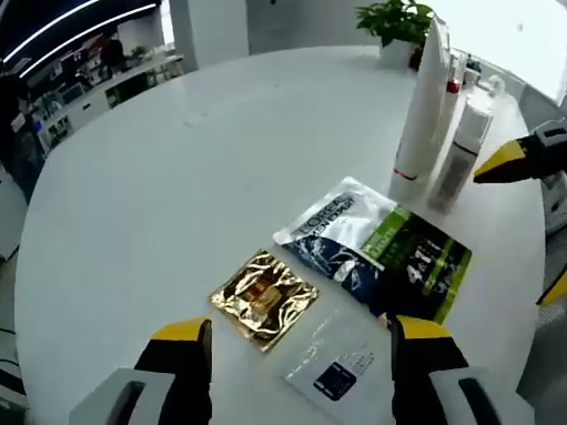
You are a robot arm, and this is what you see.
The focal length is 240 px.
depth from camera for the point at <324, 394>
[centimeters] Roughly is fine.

approximately 12 cm

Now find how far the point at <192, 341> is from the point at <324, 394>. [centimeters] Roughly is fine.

approximately 10 cm

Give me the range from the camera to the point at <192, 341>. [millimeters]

approximately 82 mm

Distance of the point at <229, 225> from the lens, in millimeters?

approximately 223 mm

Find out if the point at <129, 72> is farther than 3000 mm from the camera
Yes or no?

no

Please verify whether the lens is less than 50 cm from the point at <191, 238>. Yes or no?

yes

